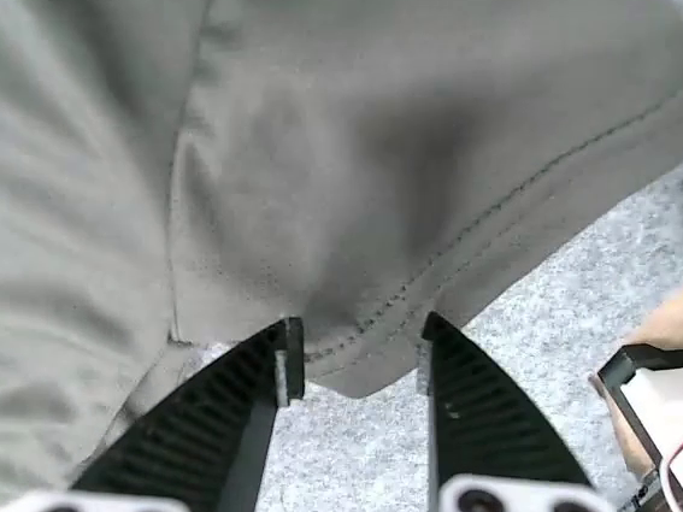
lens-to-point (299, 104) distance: 127 mm.
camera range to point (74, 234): 142 mm.
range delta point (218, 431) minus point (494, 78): -37 mm.
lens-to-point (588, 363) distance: 182 mm.
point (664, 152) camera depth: 139 mm.
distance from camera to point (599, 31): 127 mm.
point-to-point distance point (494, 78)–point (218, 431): 99 mm.
